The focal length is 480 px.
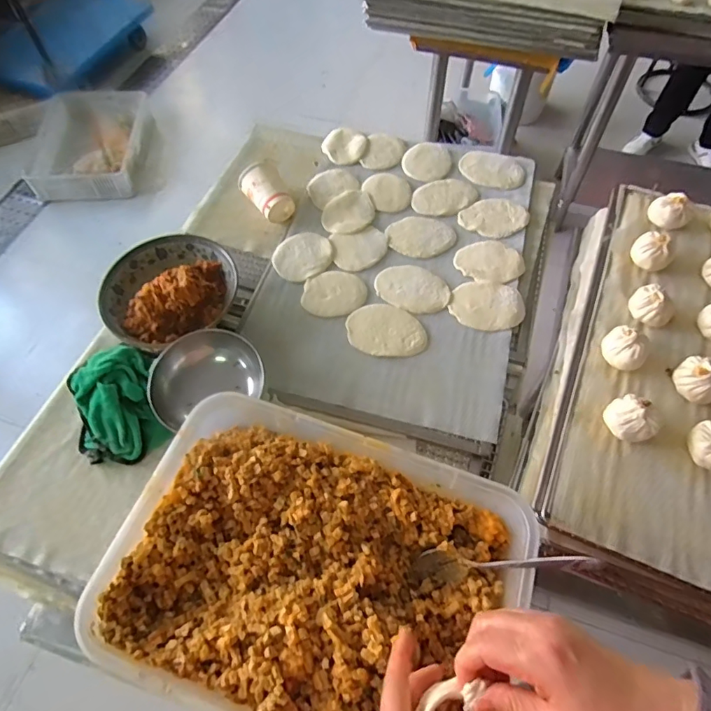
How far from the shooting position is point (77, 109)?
86.68 inches

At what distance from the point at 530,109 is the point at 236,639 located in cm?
266.7

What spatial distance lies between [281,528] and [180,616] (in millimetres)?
123

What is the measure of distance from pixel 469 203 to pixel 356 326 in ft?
1.09

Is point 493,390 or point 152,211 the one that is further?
point 152,211

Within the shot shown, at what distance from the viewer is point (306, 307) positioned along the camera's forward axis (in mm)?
748

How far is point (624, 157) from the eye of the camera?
2015 mm

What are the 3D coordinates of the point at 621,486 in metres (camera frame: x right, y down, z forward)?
(0.310, 0.152, 0.565)

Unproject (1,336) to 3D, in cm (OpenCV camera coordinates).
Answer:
(-127.2, -6.9, 173.6)

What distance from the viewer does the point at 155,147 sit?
2240 mm

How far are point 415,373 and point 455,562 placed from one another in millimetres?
271

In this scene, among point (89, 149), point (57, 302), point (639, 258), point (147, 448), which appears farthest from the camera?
point (89, 149)

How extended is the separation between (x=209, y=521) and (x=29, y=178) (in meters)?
2.22

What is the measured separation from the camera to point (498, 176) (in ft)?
2.93

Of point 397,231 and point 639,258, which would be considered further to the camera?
point 397,231

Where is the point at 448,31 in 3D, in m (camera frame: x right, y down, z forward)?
(0.251, -0.868, 1.298)

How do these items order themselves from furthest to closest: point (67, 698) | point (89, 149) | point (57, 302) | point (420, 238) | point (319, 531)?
1. point (89, 149)
2. point (57, 302)
3. point (67, 698)
4. point (420, 238)
5. point (319, 531)

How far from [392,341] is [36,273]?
1.75 metres

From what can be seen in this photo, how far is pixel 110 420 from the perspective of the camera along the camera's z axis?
62.6 centimetres

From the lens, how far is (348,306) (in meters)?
0.75

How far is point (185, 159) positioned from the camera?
7.018 ft

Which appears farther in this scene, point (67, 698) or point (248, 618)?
point (67, 698)

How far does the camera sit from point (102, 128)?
2140 mm
